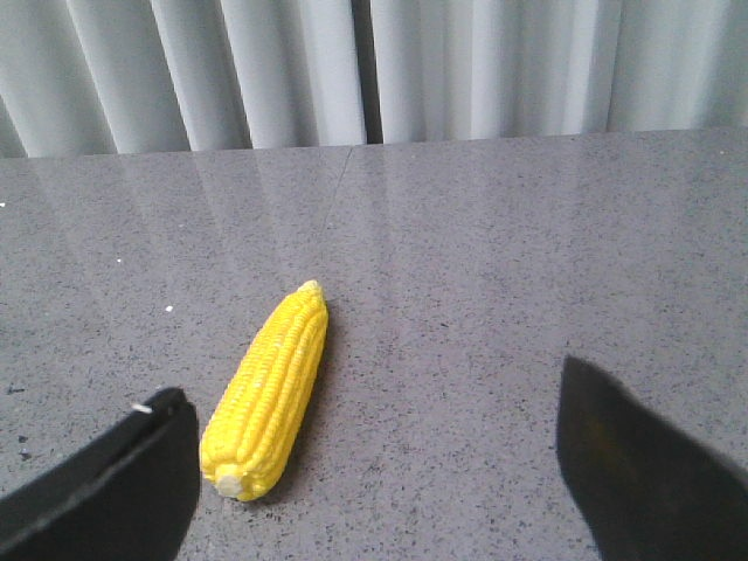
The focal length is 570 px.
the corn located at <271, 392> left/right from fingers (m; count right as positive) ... -0.062
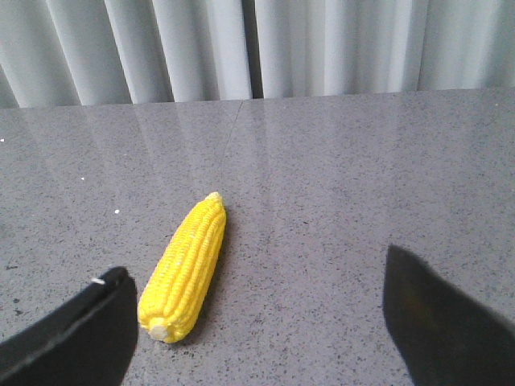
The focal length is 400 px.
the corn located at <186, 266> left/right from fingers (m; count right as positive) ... -0.063
